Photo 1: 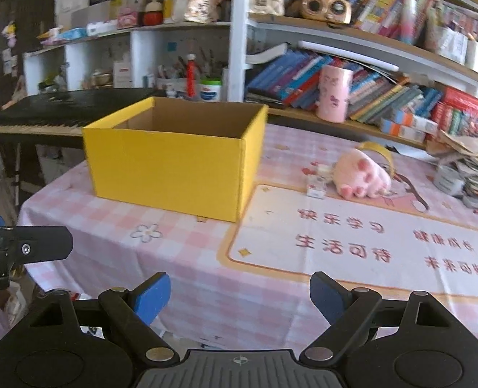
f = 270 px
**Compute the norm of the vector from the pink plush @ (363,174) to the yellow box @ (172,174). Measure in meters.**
0.294 metres

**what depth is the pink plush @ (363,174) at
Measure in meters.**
0.406 metres

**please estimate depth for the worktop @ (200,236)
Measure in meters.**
0.333 metres

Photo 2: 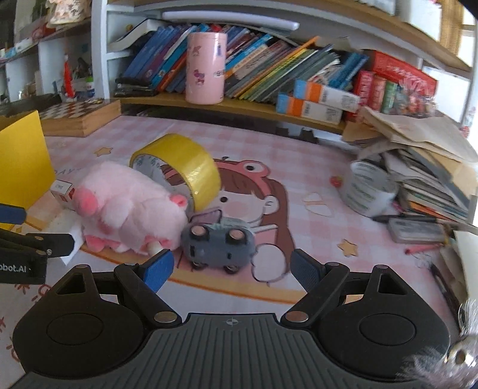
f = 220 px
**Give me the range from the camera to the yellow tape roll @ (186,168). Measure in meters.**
0.189 metres

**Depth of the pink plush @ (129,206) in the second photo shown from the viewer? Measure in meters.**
0.158 metres

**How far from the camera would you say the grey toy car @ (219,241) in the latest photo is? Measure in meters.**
0.169 metres

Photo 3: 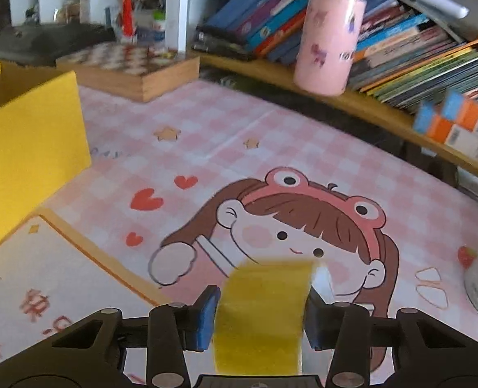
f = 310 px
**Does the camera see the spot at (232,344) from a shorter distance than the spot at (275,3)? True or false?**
true

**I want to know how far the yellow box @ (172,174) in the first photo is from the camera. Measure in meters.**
0.340 metres

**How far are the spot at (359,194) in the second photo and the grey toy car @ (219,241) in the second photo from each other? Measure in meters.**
0.202 metres

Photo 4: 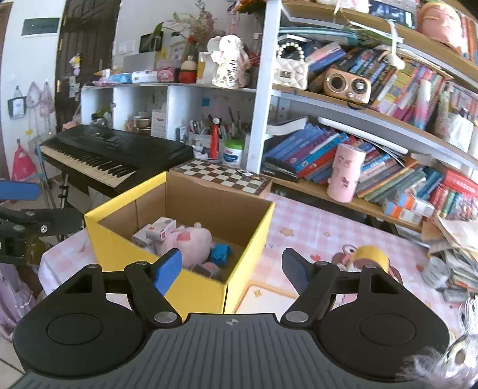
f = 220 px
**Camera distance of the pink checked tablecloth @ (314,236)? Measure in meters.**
0.511 metres

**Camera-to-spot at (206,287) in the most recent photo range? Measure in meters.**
0.223 metres

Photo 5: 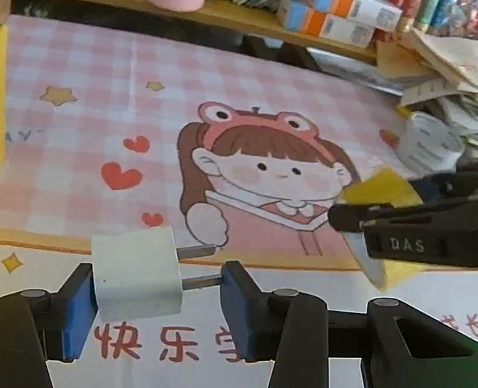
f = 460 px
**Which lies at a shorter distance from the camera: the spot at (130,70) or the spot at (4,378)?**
the spot at (4,378)

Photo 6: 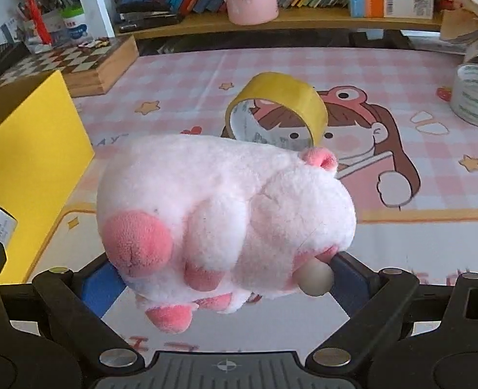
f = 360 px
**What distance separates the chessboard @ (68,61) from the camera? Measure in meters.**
0.547 metres

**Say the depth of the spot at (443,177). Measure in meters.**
0.305 metres

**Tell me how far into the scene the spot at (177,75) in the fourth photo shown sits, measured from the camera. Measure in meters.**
0.780 metres

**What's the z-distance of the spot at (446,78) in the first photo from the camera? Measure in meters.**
0.717 metres

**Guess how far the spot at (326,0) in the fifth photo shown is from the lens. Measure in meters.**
0.612 metres

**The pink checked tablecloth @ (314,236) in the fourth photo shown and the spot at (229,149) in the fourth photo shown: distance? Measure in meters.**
0.439 metres

